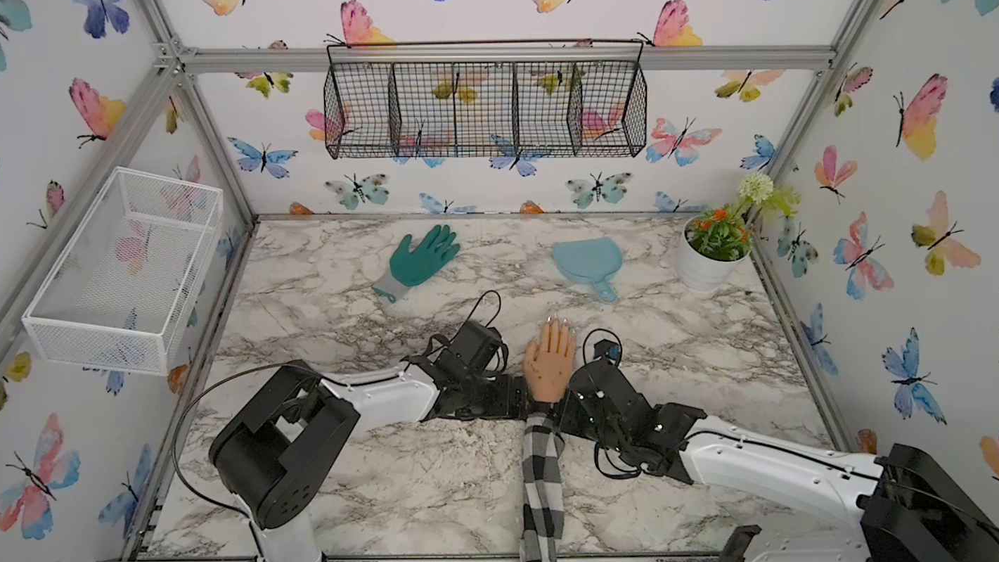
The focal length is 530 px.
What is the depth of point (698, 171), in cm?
117.5
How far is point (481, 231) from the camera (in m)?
1.211
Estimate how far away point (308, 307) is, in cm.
107.8
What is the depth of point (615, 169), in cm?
118.4
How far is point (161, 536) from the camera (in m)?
0.810
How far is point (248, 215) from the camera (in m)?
1.243
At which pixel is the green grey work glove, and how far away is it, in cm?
(409, 267), 113.5 cm
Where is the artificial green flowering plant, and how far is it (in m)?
(711, 233), 0.973 m
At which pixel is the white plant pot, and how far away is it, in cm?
(715, 254), 102.8 cm
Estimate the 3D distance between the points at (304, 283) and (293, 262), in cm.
6.5
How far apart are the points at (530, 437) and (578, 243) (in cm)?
49.5
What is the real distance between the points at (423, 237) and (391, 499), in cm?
55.8
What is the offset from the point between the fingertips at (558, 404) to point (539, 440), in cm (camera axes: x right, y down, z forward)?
-3.5, 5.1, -2.8
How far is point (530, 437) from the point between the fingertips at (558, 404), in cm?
7.1
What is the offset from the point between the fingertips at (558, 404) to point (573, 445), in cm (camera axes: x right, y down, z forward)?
3.0, 7.8, 2.9
